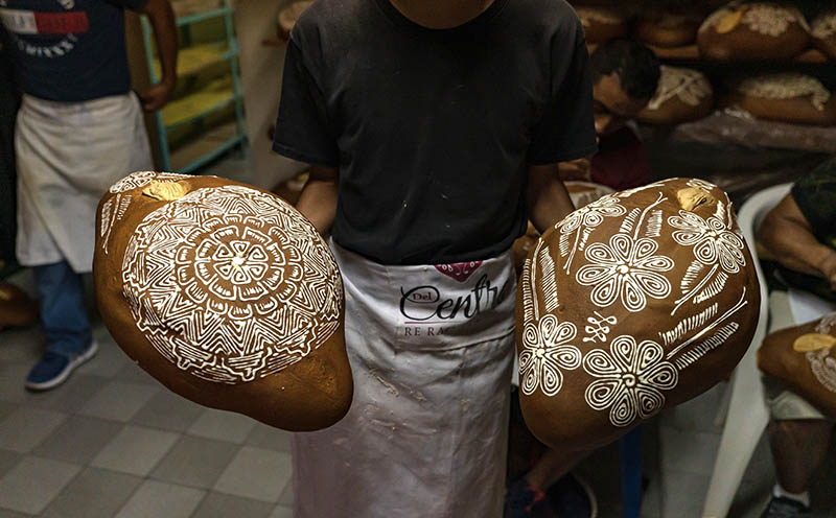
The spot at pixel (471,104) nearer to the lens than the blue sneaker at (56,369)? Yes
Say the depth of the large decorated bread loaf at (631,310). Around 1.79 m
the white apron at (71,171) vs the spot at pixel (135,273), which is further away The white apron at (71,171)
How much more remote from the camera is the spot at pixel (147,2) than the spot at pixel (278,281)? Around 1.49 m
